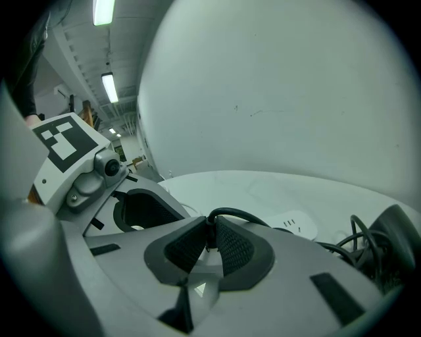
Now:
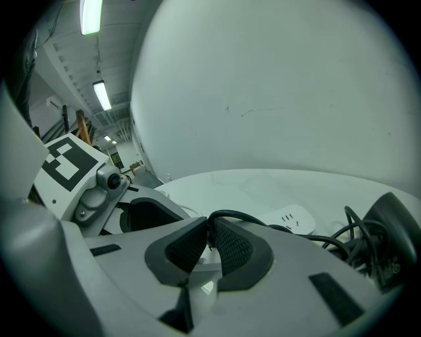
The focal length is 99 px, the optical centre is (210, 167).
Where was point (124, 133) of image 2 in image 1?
[129, 127]
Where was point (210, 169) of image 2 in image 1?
[213, 169]
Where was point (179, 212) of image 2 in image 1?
[179, 210]
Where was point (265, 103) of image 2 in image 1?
[274, 106]
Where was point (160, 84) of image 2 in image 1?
[168, 80]
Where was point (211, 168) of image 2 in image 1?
[214, 167]
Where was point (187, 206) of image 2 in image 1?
[187, 204]
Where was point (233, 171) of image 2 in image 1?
[237, 172]
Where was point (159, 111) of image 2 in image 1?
[166, 107]
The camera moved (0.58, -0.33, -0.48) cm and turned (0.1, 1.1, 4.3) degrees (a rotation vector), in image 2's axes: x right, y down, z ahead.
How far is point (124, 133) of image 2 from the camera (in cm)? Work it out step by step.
In image 1: (129, 127)
Lens distortion: too large to triangulate
Estimated depth ≈ 335.4 cm
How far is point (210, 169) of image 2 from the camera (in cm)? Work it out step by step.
In image 1: (213, 169)
Lens distortion: small
With the camera's turn undone = (213, 169) rotated by (-0.1, -1.1, -4.3) degrees = (211, 169)
Parallax in x = 211 - 210 = 1 px, too small to triangulate
Estimated depth ≈ 57.4 cm
